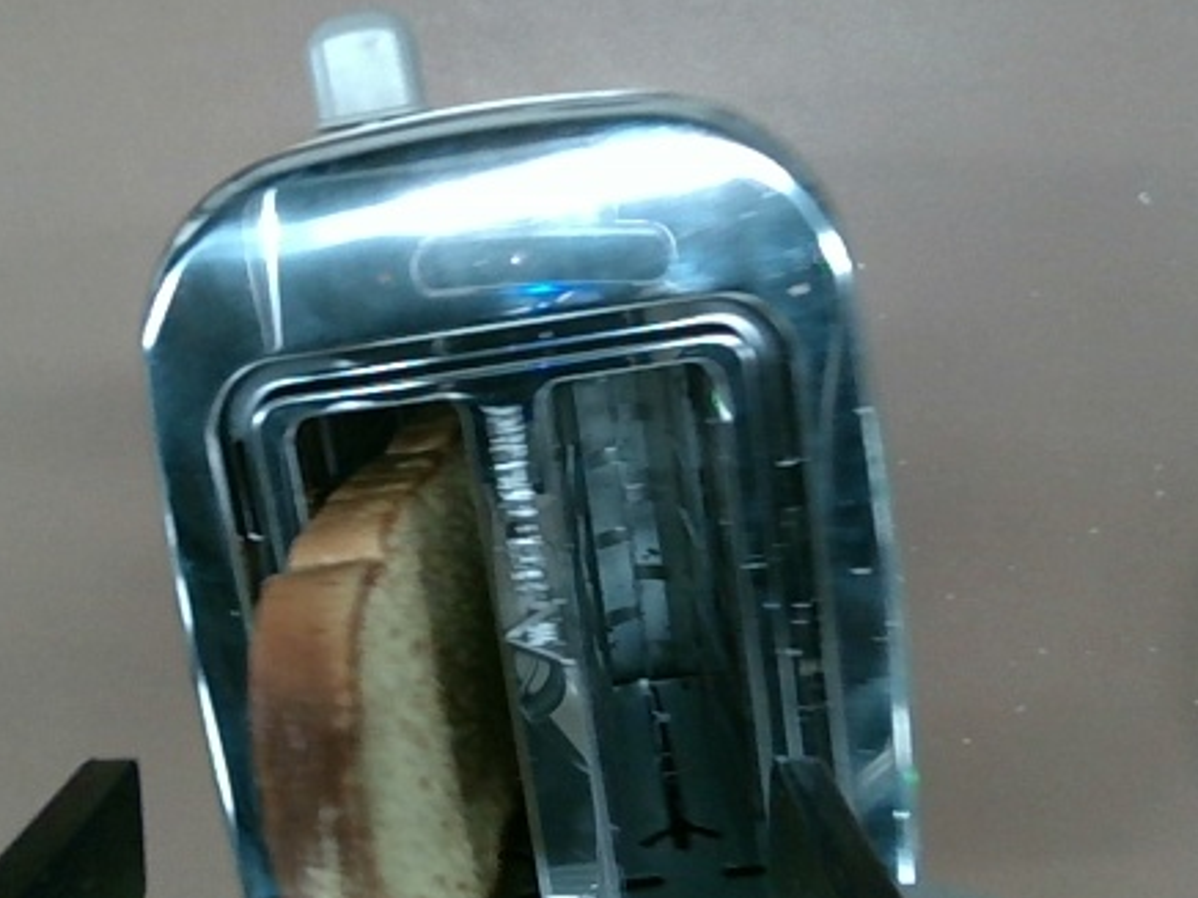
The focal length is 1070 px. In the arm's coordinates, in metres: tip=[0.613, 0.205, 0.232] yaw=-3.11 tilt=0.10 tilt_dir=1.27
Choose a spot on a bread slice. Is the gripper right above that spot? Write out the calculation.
Bread slice: pixel (386, 764)
Where the gripper would land: (486, 618)
Gap right in the picture ≈ -0.019 m
Gap up in the picture ≈ -0.019 m
Picture right, in the arm's axes = (cos(yaw), sin(yaw)) = (cos(-3.11), sin(-3.11)) = (-1.000, -0.032)
Picture up, in the arm's axes = (-sin(yaw), cos(yaw)) = (0.032, -1.000)
Move = gap right × picture right + gap up × picture up = -0.019 × (-1.000, -0.032) + (-0.019) × (0.032, -1.000) = (0.018, 0.020) m
Target = tip + move = (0.613, 0.205) + (0.018, 0.020) = (0.631, 0.225) m
Distance to move = √(0.018² + 0.020²) = 0.027 m
Lined up (within 0.02 m)? 0.027 ≥ 0.02, so no
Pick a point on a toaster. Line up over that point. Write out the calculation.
Toaster: pixel (605, 278)
Where the gripper would land: (486, 618)
Gap right in the picture ≈ 0.025 m
Gap up in the picture ≈ 0.071 m
Picture right, in the arm's axes = (cos(yaw), sin(yaw)) = (cos(-3.11), sin(-3.11)) = (-1.000, -0.032)
Picture up, in the arm's axes = (-sin(yaw), cos(yaw)) = (0.032, -1.000)
Move = gap right × picture right + gap up × picture up = 0.025 × (-1.000, -0.032) + 0.071 × (0.032, -1.000) = (-0.023, -0.072) m
Target = tip + move = (0.613, 0.205) + (-0.023, -0.072) = (0.590, 0.133) m
Distance to move = √((-0.023)² + (-0.072)²) = 0.076 m
Lined up before moving (within 0.02 m)? 0.076 ≥ 0.02, so no
